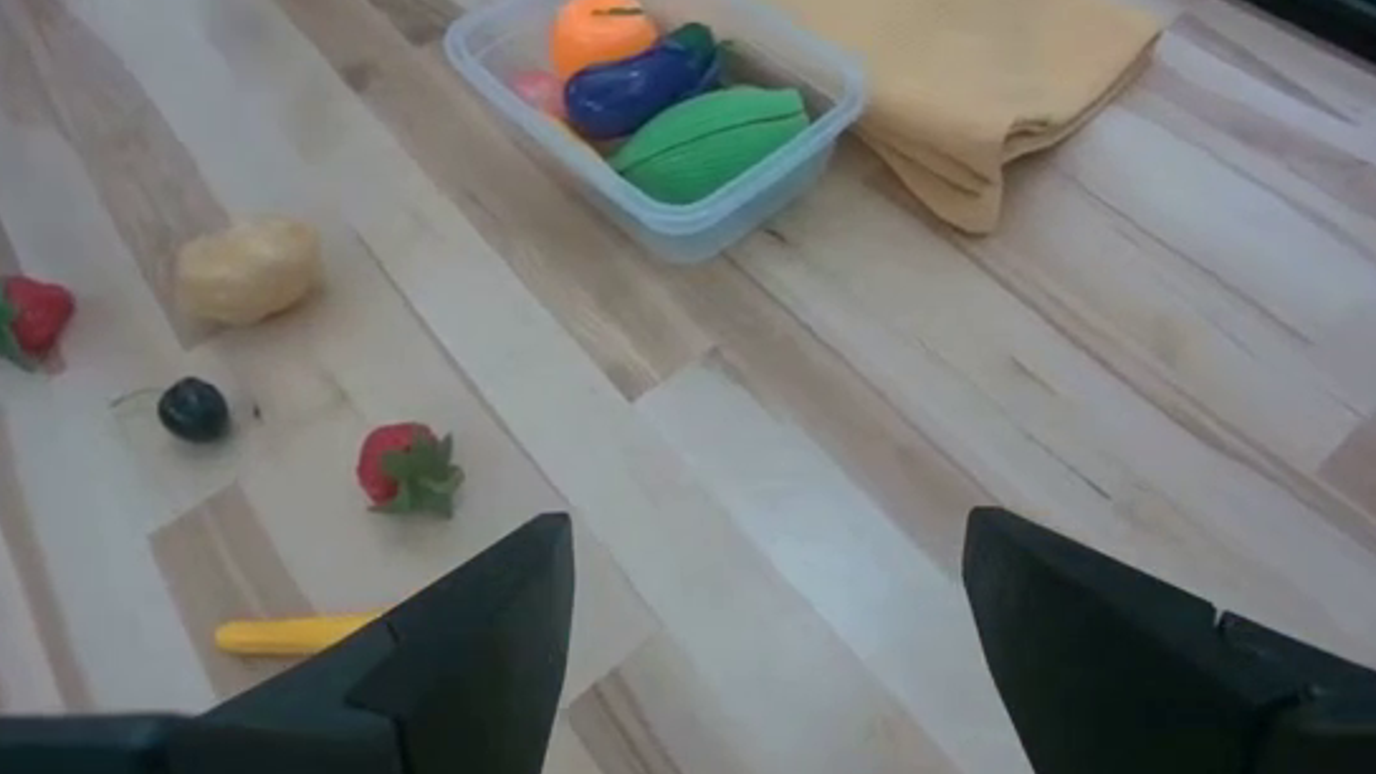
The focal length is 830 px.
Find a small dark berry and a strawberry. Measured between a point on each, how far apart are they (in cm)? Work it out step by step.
Small dark berry: pixel (193, 411), depth ≈ 31.8 cm
Strawberry: pixel (405, 471), depth ≈ 29.2 cm
Difference in the image plane ≈ 9.5 cm
Depth difference = 31.8 - 29.2 = 2.6 cm
Straight-line distance = √(difference in the image plane² + depth difference²) = √(9.5² + 2.6²) = 9.8 cm
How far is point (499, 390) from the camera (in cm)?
33.8
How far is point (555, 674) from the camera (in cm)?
9.4
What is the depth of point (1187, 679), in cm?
6.5
